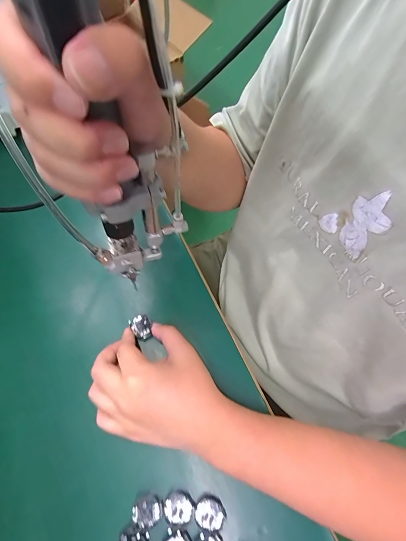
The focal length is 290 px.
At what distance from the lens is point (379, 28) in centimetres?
19.7

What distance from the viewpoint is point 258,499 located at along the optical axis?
0.283 m

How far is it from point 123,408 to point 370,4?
37.5 cm

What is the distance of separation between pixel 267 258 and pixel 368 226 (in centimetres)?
13.6

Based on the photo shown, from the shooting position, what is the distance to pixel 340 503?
24.5cm

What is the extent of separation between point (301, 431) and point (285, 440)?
2.3cm

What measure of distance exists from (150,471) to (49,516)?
0.096 m

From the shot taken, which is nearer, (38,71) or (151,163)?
(38,71)

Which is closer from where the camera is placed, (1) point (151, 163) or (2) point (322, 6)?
(1) point (151, 163)

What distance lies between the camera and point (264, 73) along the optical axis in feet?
0.965

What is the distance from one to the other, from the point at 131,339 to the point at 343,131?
0.906 ft

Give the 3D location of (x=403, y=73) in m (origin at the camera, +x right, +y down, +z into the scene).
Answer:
(0.129, -0.127, 0.188)

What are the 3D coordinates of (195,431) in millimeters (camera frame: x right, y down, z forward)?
(-7, 144, 260)

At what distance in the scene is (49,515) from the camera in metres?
0.271

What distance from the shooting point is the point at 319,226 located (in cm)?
28.0

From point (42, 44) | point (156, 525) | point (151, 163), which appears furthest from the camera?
point (156, 525)

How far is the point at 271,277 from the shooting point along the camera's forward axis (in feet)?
1.176

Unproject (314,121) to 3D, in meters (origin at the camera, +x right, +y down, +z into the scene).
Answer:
(0.097, -0.129, 0.251)

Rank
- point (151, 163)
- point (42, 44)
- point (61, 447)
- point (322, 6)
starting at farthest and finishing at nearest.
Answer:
point (61, 447), point (322, 6), point (151, 163), point (42, 44)

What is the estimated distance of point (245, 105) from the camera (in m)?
0.322

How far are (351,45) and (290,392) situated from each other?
0.364 meters

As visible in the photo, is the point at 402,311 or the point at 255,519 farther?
the point at 255,519

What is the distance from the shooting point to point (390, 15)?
0.192 m
